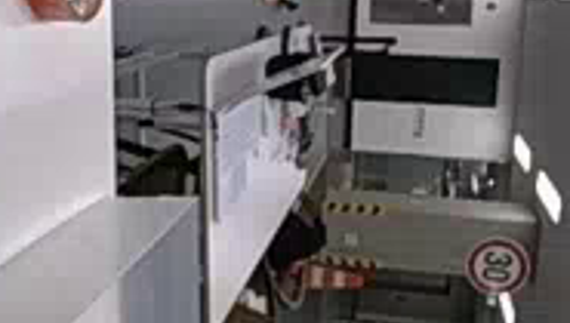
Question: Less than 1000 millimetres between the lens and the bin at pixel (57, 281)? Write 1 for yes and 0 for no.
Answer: 1

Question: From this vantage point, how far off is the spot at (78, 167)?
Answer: around 574 millimetres

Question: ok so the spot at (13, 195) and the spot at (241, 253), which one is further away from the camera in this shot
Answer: the spot at (241, 253)

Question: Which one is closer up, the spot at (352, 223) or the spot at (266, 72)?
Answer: the spot at (266, 72)

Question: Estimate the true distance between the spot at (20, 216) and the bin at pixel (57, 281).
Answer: around 76 millimetres

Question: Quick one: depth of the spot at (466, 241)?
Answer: around 8187 millimetres

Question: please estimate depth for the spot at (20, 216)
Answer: around 490 millimetres

